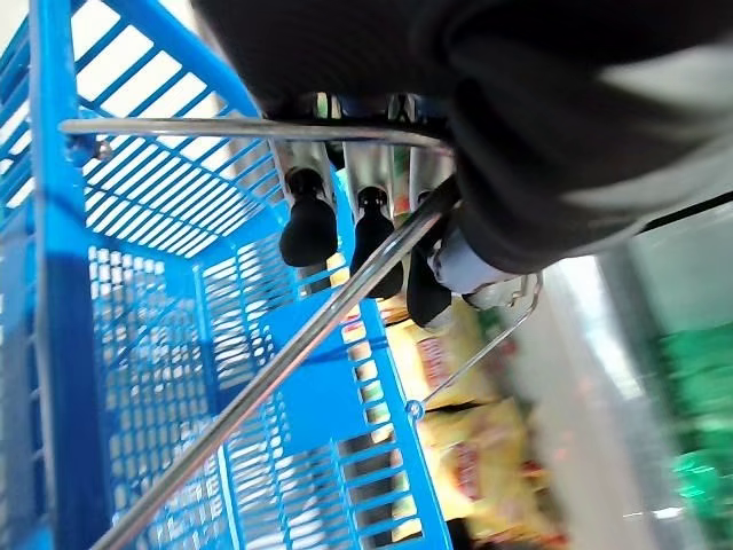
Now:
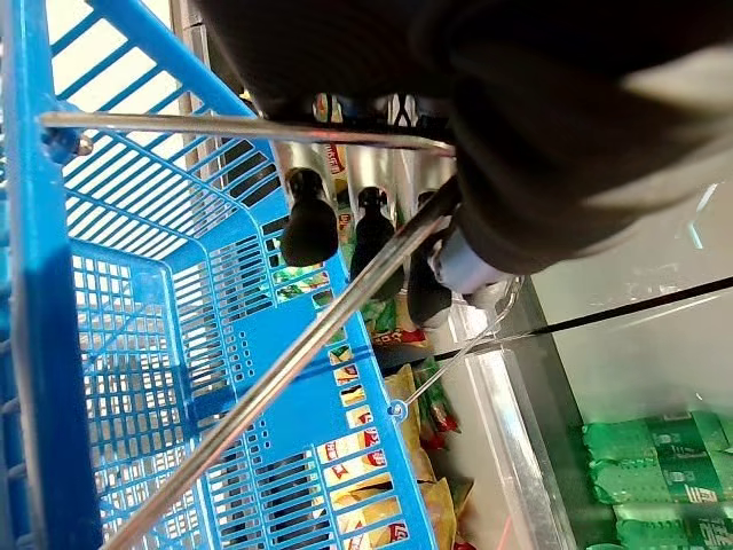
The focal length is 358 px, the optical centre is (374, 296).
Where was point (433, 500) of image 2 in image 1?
[495, 420]
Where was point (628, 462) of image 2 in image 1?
[723, 368]
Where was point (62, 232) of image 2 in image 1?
moved
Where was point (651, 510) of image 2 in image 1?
out of view
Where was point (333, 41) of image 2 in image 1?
on the gripper
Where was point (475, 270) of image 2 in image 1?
on the gripper
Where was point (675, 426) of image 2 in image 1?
out of view
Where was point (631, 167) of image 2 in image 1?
on the gripper
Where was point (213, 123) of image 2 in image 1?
moved
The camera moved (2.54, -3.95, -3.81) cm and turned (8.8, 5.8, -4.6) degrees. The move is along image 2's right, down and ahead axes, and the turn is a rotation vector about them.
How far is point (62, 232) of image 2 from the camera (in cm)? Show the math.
Same point in image 1: it moved, so can't triangulate
Estimated depth ~ 9.6 cm
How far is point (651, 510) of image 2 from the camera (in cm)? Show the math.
Same point in image 1: out of view, so can't triangulate
Estimated depth ~ 48.5 cm
